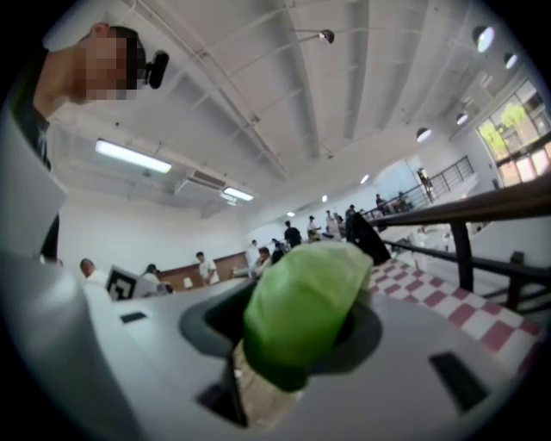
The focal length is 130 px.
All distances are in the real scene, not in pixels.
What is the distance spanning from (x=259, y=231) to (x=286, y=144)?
148.80 inches

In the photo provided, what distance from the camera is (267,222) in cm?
533.8

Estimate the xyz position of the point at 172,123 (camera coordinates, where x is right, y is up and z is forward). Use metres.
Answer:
(-1.825, 1.634, 1.559)

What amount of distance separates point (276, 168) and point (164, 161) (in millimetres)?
3092

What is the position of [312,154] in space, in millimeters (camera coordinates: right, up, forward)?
(1208, 2296, 4317)

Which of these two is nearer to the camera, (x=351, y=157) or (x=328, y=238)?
(x=328, y=238)

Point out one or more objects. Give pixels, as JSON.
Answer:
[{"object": "vegetable", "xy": [301, 309]}]

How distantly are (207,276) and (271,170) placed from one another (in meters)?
3.702

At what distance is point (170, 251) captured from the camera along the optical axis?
106.93 inches

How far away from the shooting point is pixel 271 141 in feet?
10.106

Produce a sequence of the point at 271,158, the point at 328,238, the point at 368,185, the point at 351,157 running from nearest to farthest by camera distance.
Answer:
the point at 328,238 → the point at 271,158 → the point at 351,157 → the point at 368,185

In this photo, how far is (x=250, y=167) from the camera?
3.661 metres

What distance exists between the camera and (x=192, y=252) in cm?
326.4

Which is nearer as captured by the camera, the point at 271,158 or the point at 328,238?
the point at 328,238

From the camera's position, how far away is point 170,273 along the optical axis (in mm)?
2482

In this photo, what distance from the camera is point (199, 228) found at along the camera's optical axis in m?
3.807

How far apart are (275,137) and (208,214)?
3.237m

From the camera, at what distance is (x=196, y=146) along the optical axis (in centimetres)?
224.1
